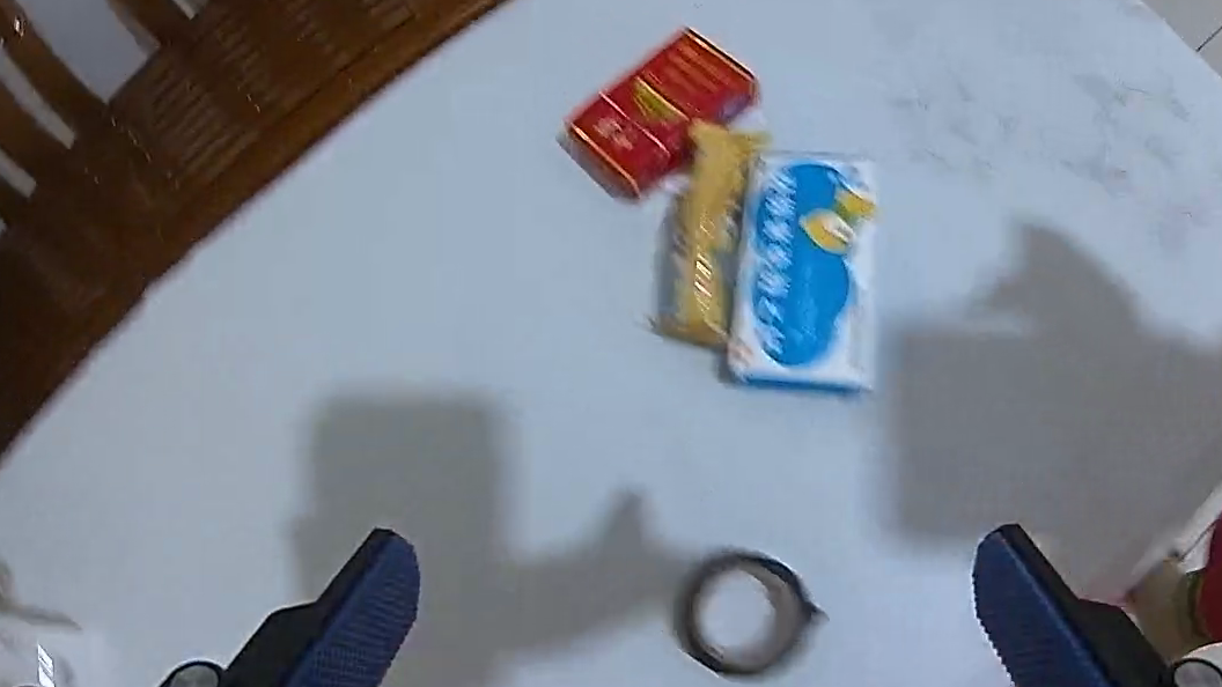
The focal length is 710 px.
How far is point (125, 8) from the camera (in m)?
0.768
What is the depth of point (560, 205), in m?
0.364
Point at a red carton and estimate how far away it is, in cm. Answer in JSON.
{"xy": [632, 128], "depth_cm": 34.6}
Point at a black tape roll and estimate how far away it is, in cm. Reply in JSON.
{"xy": [793, 608], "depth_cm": 27.4}
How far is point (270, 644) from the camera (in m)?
0.073
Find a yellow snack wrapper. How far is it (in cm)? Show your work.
Location: (722, 154)
Edges: (688, 339), (730, 130)
Size in pixels = √((730 - 688)² + (339 - 130)²) = 213 px
Physical size ≈ 10.1 cm
Depth = focal length × physical size / size in pixels = 710 × 10.1 / 213 = 33.7 cm
